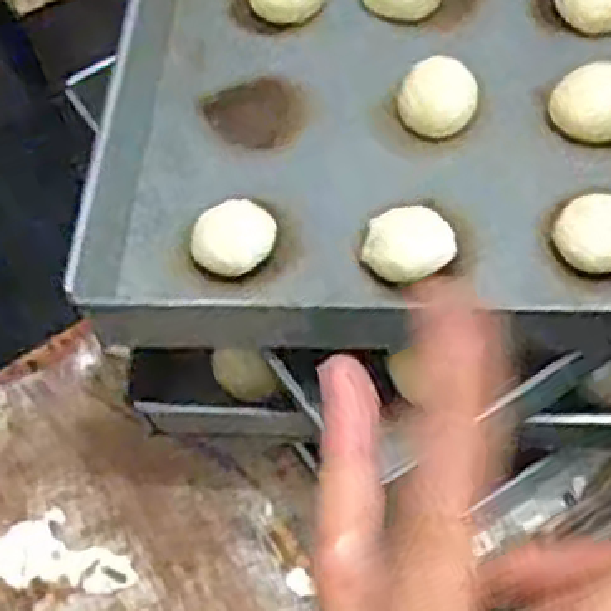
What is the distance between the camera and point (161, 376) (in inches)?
30.97

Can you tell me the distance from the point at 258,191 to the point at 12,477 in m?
0.317

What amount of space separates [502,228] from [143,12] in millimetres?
317

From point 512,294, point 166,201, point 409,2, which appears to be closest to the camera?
point 512,294

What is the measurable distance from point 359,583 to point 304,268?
1.559ft

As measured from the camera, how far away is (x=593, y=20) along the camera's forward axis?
0.790 m

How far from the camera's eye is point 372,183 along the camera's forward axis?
0.742 m

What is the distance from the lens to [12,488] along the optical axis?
864 mm

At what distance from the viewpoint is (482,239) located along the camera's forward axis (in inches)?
27.57

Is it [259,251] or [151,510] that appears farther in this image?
[151,510]

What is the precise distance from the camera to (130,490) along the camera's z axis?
844 mm

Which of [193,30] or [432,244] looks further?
[193,30]

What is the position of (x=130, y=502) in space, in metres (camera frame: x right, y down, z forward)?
(-0.135, 0.153, 0.839)

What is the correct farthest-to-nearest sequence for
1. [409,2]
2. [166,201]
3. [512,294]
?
[409,2], [166,201], [512,294]

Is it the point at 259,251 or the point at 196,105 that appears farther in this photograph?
the point at 196,105

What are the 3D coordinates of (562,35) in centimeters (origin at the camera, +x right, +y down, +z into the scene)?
(19.5, -20.5, 80.6)

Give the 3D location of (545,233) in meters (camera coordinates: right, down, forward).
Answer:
(0.156, -0.047, 0.690)

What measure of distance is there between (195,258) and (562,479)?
1.057 feet

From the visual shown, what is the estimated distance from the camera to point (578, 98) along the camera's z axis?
0.738m

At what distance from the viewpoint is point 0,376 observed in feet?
3.047

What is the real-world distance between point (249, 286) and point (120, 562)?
25.0 centimetres

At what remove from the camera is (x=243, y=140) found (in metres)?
0.780

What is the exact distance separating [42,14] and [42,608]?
68.05 inches
